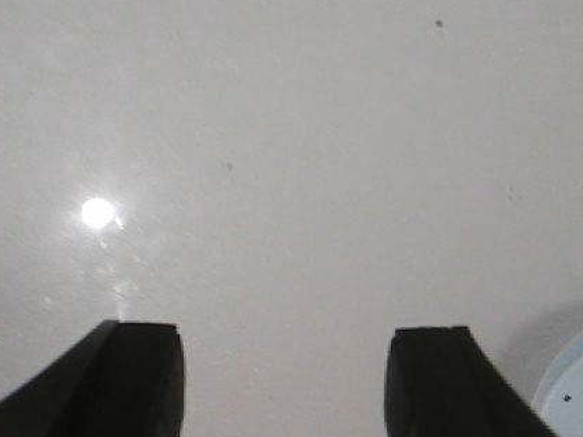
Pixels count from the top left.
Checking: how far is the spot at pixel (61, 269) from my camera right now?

14.3 inches

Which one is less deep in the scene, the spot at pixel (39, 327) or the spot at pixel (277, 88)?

the spot at pixel (39, 327)

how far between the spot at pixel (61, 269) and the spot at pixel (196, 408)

4.1 inches

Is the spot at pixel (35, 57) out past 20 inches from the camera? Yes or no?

no

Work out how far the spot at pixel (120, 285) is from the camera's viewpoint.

14.3 inches

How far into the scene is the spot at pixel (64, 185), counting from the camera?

15.0 inches

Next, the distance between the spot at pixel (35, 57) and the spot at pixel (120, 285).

6.0 inches

